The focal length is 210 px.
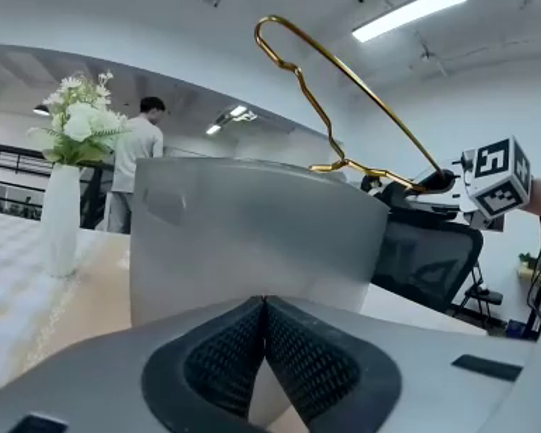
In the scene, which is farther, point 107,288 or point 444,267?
point 444,267

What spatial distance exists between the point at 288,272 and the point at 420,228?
0.940m

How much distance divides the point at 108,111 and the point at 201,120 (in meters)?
4.710

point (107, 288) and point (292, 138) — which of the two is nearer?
point (107, 288)

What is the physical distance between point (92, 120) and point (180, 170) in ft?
0.976

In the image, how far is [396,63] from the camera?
7.901 feet

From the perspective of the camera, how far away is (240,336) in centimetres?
9.0

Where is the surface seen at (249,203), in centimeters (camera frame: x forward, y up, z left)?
(11.9, 0.7, 1.2)

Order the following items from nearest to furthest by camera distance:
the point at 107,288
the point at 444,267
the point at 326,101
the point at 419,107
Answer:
the point at 107,288
the point at 444,267
the point at 419,107
the point at 326,101

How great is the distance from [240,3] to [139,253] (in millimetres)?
3345

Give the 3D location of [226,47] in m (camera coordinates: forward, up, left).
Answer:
(2.208, 2.177, 0.551)

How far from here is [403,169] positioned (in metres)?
2.809

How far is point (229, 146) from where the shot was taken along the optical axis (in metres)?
4.889

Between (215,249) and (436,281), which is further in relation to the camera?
(436,281)

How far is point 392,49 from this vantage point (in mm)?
2190

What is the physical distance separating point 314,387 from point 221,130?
5.219 meters

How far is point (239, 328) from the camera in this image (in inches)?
3.54

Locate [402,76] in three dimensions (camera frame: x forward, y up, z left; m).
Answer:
(2.605, 2.129, -2.096)

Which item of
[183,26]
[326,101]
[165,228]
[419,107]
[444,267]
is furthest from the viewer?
[326,101]

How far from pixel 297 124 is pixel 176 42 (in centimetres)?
202.1

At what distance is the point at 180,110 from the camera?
412.0 centimetres

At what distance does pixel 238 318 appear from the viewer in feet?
0.294

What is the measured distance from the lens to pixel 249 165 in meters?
0.116
